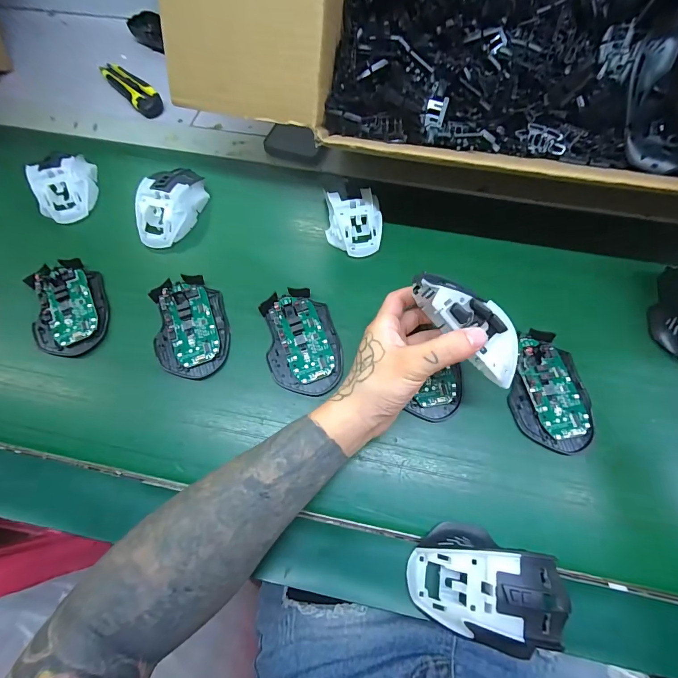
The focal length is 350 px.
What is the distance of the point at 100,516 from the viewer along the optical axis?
29.4cm

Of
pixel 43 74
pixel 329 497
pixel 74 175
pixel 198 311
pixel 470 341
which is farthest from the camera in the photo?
pixel 43 74

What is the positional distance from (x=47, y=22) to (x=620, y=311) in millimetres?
999

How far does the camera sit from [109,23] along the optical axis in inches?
24.34

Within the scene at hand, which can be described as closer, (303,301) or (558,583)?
(558,583)

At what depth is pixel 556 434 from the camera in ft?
1.04

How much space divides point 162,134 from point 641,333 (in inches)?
25.63

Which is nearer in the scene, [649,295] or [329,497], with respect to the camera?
[329,497]

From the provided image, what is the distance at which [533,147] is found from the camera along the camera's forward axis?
0.37m

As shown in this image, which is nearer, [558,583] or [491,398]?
[558,583]

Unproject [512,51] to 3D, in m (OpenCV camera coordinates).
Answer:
(0.175, -0.290, 0.350)

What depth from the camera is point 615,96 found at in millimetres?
366

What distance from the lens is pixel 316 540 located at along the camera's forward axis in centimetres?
29.6

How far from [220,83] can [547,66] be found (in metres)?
0.33

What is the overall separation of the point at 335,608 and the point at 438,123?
21.07 inches

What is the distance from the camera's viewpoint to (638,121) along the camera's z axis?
36.8 cm

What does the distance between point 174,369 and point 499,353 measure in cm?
29.8

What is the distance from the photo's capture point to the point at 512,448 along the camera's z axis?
0.32 m

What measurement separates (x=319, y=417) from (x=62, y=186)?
0.44 metres

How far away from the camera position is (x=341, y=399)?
0.26m

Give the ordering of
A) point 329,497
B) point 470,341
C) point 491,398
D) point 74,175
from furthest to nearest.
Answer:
point 74,175 → point 491,398 → point 329,497 → point 470,341

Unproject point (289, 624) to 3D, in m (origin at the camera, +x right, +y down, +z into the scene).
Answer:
(-0.057, 0.326, 0.396)

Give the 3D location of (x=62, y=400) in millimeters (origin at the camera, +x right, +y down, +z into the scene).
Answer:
(-277, 62, 348)
